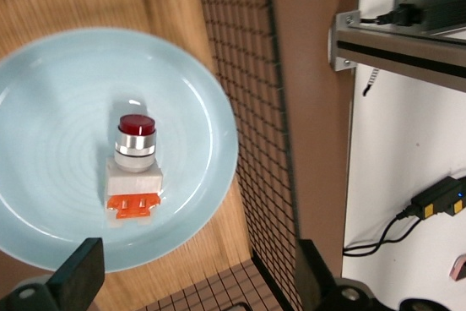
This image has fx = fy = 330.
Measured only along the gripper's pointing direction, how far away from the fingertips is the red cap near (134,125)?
Looks like 58 mm.
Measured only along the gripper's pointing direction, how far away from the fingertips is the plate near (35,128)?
Looks like 54 mm.
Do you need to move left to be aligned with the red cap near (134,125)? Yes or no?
yes
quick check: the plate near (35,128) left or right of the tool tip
For the plate near (35,128), it's left.
